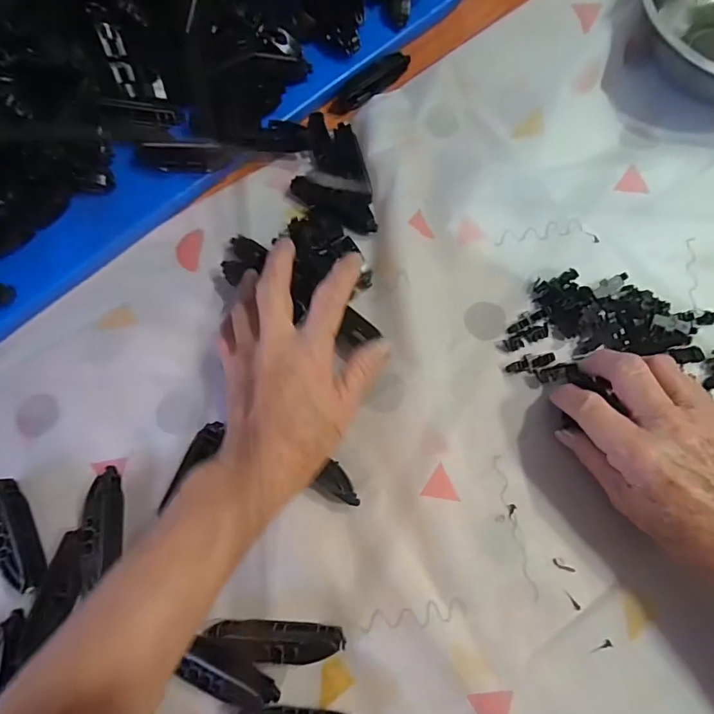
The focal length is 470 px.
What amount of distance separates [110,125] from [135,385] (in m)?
0.214

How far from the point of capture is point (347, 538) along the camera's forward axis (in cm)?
31.4

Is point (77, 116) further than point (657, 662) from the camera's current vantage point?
Yes

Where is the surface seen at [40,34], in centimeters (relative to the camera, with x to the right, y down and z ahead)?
(-23.6, -24.1, 34.8)

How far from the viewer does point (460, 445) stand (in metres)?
0.329

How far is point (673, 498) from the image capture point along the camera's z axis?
260 millimetres

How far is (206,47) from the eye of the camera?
0.387m

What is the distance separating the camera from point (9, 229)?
13.91 inches

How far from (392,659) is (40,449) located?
283 millimetres

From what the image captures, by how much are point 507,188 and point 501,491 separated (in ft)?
0.798

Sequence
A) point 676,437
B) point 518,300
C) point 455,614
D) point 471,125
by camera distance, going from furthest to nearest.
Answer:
point 471,125 > point 518,300 > point 455,614 > point 676,437

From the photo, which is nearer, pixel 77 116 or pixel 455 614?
pixel 455 614

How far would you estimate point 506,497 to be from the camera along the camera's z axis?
1.051ft

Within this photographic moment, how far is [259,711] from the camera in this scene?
10.88 inches

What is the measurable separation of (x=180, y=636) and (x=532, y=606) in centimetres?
21.0

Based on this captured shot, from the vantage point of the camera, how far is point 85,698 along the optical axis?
7.71 inches

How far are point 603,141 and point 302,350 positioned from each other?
0.324 m

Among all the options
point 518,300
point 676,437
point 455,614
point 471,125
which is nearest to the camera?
point 676,437

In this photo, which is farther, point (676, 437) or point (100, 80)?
point (100, 80)

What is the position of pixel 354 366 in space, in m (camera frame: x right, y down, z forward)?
(-0.001, 0.006, 0.303)

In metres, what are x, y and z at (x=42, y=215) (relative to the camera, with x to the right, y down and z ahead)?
(-0.245, -0.110, 0.364)

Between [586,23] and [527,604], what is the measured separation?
1.529ft

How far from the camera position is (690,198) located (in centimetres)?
37.5
